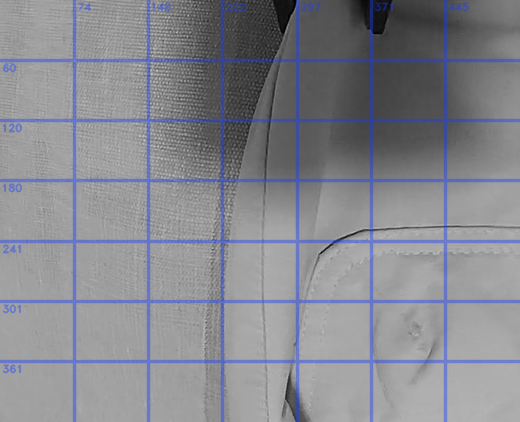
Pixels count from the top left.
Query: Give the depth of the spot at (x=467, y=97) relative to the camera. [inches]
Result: 3.5 inches
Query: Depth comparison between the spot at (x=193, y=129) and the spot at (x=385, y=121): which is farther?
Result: the spot at (x=193, y=129)
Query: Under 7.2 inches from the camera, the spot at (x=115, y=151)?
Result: yes
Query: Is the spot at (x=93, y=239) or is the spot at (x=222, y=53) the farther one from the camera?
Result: the spot at (x=93, y=239)
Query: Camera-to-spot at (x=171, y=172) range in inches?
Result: 5.0 inches
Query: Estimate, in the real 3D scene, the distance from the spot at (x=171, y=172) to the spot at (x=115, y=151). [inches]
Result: 0.8 inches
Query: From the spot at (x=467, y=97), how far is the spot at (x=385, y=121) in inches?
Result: 0.8 inches
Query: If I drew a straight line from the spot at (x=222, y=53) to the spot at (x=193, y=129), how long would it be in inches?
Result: 0.9 inches
